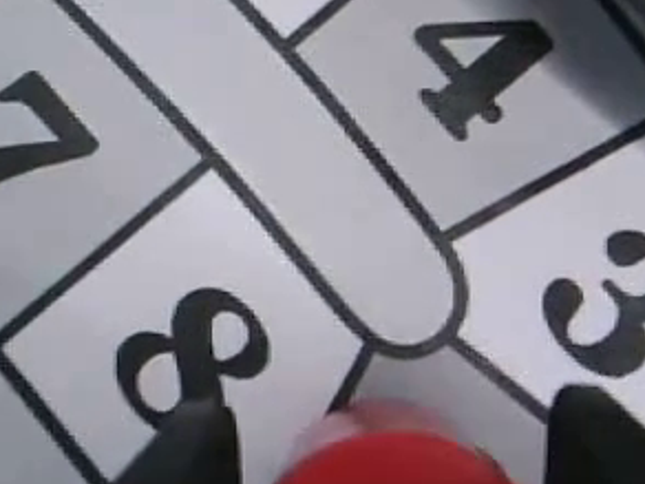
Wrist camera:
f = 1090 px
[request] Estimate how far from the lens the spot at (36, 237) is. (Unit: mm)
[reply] 177
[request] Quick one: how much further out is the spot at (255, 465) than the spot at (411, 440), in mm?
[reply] 54
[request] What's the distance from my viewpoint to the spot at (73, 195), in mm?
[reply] 178
